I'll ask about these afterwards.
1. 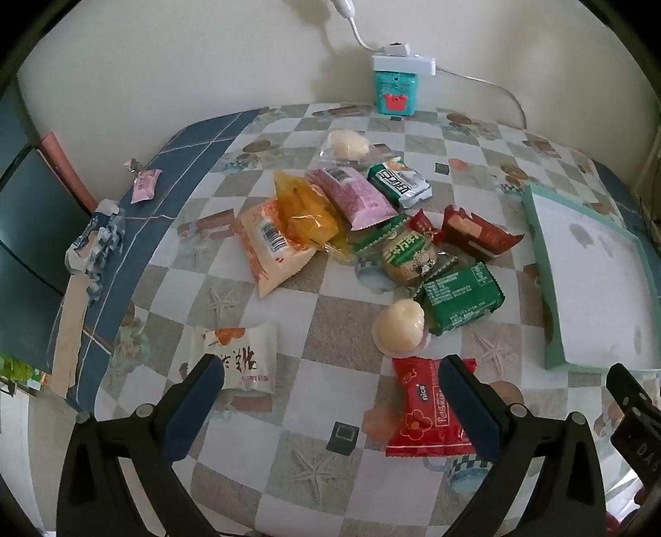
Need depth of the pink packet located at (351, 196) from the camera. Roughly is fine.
0.23 meters
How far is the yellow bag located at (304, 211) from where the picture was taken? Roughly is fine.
0.22 meters
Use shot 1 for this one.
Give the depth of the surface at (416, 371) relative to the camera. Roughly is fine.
0.15 meters
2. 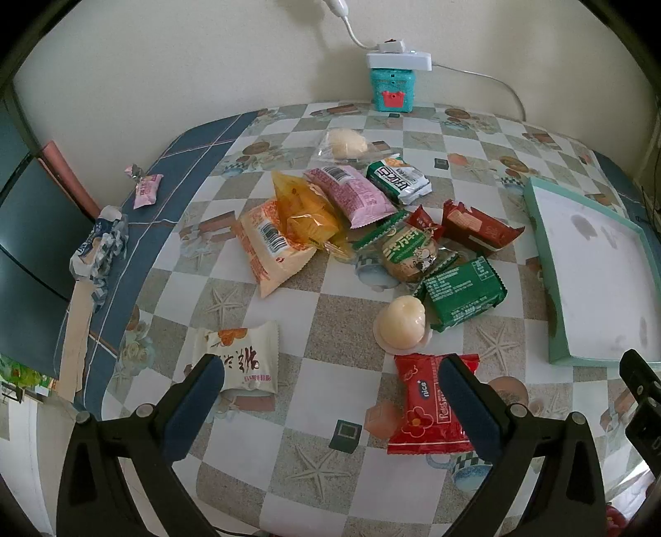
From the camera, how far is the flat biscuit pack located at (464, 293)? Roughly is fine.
0.18 meters
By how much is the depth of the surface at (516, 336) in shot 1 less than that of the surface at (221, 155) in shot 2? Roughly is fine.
0.22 meters
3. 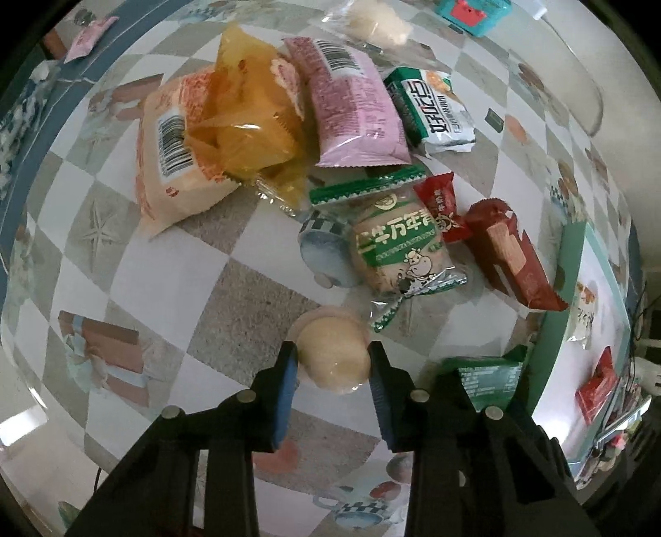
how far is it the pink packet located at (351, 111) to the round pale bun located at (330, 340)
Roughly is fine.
0.11 meters
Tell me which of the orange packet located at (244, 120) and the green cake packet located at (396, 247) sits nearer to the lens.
the orange packet
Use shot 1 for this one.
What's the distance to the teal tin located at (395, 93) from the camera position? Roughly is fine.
0.34 meters
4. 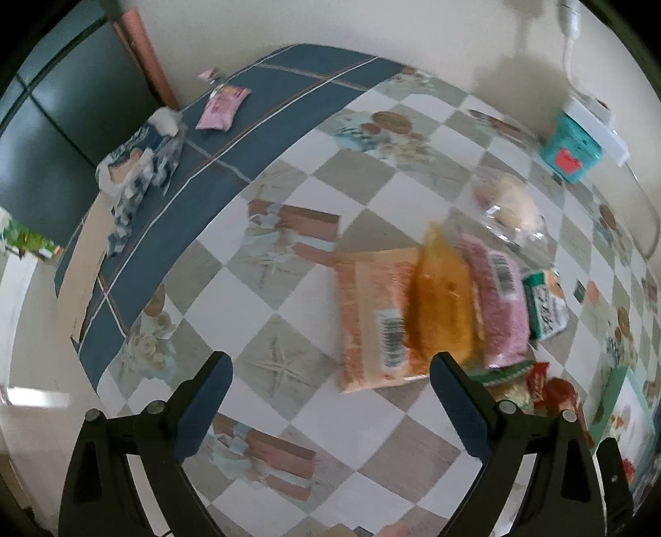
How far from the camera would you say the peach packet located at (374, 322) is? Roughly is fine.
0.16 meters
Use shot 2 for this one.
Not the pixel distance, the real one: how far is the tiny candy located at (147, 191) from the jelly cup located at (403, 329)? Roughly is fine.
0.47 meters
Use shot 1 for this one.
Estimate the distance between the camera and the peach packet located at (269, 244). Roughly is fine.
0.22 meters
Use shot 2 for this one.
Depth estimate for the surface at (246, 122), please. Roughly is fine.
0.46 meters
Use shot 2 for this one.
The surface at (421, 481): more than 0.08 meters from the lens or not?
yes
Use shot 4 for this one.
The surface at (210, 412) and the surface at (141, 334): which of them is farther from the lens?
the surface at (141, 334)
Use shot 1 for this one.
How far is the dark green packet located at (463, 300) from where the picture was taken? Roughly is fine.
0.18 meters
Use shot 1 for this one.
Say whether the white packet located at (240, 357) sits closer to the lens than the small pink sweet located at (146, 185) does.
yes
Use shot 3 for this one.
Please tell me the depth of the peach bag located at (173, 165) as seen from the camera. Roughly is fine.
0.09 meters
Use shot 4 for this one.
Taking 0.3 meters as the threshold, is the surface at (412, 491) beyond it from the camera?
no
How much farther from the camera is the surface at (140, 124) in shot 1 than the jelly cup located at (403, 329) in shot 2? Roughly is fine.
0.35 meters
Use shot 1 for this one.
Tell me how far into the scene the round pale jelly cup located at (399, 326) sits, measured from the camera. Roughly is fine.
0.17 meters
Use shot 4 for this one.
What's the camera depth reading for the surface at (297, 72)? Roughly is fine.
0.31 meters
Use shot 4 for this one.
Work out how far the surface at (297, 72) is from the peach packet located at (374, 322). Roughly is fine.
0.42 meters
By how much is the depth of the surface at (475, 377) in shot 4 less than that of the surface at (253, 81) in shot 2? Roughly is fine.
0.26 meters
